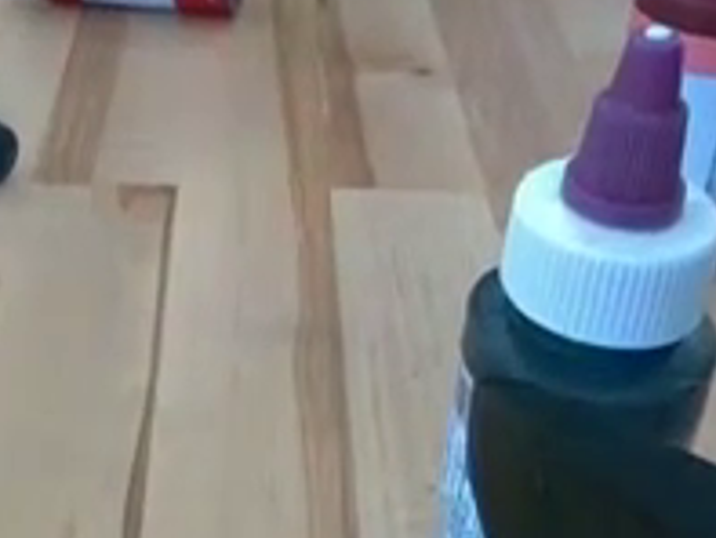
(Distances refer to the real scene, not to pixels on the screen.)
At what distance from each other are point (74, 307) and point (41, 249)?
27 mm

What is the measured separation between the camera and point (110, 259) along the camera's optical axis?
0.310 meters

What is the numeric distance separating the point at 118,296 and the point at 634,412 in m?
0.161

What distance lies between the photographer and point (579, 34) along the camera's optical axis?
17.18 inches

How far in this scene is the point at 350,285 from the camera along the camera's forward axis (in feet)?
1.015

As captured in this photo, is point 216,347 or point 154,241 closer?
point 216,347

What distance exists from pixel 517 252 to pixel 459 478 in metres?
0.043

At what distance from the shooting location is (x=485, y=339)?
0.176 metres

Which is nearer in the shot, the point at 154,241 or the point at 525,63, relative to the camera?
the point at 154,241

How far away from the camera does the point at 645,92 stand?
0.158m

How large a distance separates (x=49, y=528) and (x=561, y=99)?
0.232 meters

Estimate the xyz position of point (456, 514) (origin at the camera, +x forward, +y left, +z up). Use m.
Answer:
(0.199, -0.015, -0.039)

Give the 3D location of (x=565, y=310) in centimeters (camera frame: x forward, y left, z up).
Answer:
(16.5, -2.6, -0.5)

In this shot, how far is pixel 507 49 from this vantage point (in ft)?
1.397

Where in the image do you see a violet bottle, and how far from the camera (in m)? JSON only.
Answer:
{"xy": [612, 278], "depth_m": 0.161}

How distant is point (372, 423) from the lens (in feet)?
0.882

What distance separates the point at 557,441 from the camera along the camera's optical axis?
0.096 m
